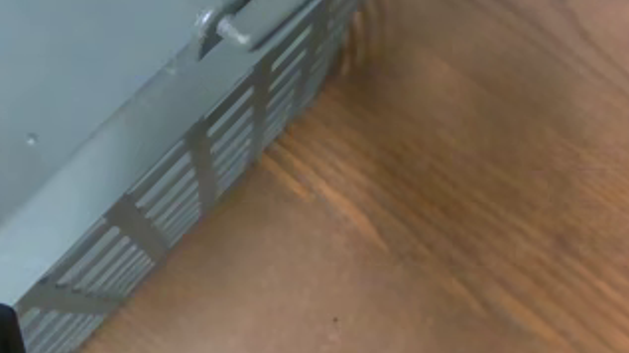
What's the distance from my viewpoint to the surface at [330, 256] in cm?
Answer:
Approximately 42.5 centimetres
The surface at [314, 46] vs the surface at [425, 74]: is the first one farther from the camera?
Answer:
No
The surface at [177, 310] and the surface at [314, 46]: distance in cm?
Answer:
Approximately 20.4 centimetres
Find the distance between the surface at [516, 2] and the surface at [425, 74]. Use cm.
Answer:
Approximately 10.0 centimetres
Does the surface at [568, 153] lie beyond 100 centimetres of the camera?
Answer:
No
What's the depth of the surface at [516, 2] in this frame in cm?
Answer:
Approximately 49.0 centimetres
